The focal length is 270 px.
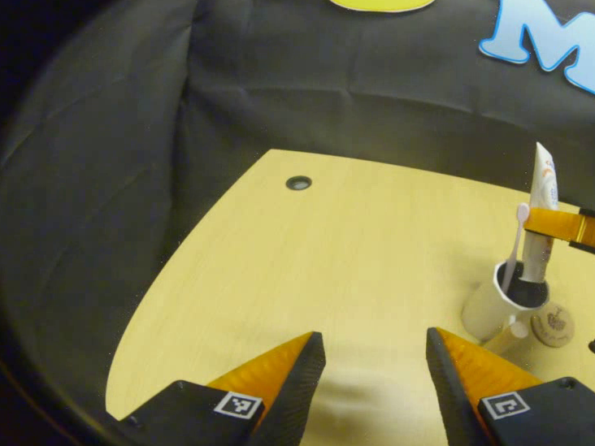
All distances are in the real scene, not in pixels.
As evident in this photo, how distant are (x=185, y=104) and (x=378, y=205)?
2.491 feet

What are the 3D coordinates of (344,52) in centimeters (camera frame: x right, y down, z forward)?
(7.6, -47.2, 50.2)

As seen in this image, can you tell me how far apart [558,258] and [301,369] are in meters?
0.57

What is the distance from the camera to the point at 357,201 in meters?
0.53

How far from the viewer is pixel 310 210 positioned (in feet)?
1.70

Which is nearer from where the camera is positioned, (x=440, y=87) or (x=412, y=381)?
(x=412, y=381)

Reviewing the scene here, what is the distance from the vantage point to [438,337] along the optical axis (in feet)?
0.39

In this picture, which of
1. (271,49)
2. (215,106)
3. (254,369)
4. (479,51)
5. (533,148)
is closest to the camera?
(254,369)

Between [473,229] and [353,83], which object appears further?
[353,83]

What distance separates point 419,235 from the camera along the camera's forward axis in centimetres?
43.3

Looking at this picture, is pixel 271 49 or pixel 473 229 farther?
pixel 271 49

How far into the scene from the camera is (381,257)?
0.41m

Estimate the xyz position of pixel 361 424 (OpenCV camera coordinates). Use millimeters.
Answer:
(48, 261, 206)

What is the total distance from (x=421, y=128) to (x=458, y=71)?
198mm

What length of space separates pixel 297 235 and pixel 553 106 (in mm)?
700

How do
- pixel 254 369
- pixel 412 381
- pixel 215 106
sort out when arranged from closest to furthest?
1. pixel 254 369
2. pixel 412 381
3. pixel 215 106

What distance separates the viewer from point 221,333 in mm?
326

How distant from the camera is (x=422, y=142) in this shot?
570 millimetres

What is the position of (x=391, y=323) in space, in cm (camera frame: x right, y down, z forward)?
(11.9, 15.6, 30.9)

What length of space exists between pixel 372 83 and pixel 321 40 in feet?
0.63

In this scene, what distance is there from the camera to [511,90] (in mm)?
376

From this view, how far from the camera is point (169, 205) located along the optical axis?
3.072ft

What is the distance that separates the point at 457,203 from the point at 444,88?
318mm
